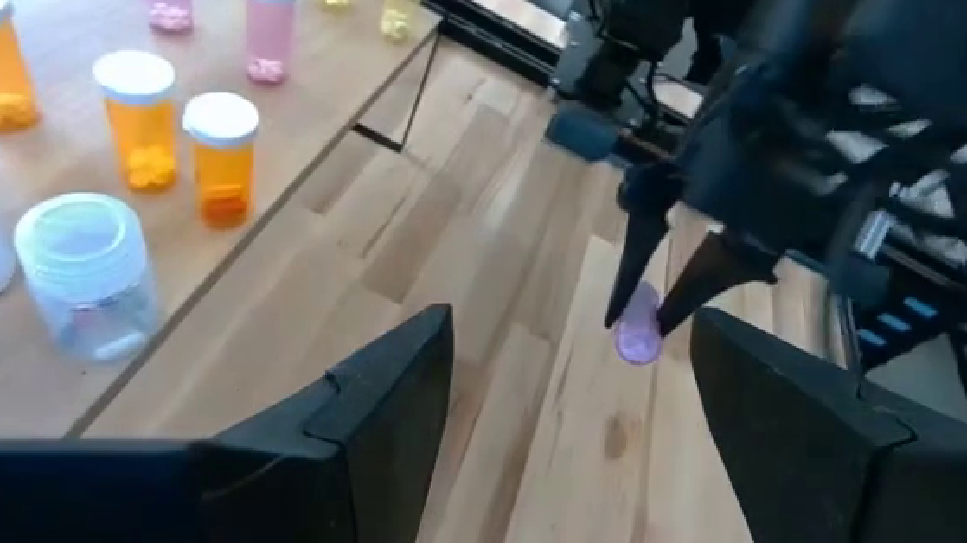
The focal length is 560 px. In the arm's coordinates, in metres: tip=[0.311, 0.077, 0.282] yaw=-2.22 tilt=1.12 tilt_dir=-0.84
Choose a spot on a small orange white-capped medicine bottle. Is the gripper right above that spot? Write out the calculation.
Small orange white-capped medicine bottle: pixel (4, 85)
Where the gripper would land: below the image
Gap right in the image ≈ -0.207 m
Gap up in the image ≈ 0.149 m
Image right, in the arm's axes = (cos(yaw), sin(yaw)) = (cos(-2.22), sin(-2.22)) = (-0.605, -0.797)
Image up, in the arm's axes = (-sin(yaw), cos(yaw)) = (0.797, -0.605)
Move = gap right * image right + gap up * image up = -0.207 * (-0.605, -0.797) + 0.149 * (0.797, -0.605) = (0.244, 0.075) m
Target = tip + move = (0.311, 0.077) + (0.244, 0.075) = (0.555, 0.152) m
Length of the move = sqrt(0.244^2 + 0.075^2) = 0.255 m
Lined up (within 0.02 m)? 0.255 >= 0.02, so no
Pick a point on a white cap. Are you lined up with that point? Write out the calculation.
White cap: pixel (220, 113)
Where the gripper would land: below the image
Gap right in the image ≈ -0.113 m
Gap up in the image ≈ 0.129 m
Image right, in the arm's axes = (cos(yaw), sin(yaw)) = (cos(-2.22), sin(-2.22)) = (-0.605, -0.797)
Image up, in the arm's axes = (-sin(yaw), cos(yaw)) = (0.797, -0.605)
Move = gap right * image right + gap up * image up = -0.113 * (-0.605, -0.797) + 0.129 * (0.797, -0.605) = (0.171, 0.012) m
Target = tip + move = (0.311, 0.077) + (0.171, 0.012) = (0.482, 0.089) m
Length of the move = sqrt(0.171^2 + 0.012^2) = 0.171 m
Lined up (within 0.02 m)? 0.171 >= 0.02, so no
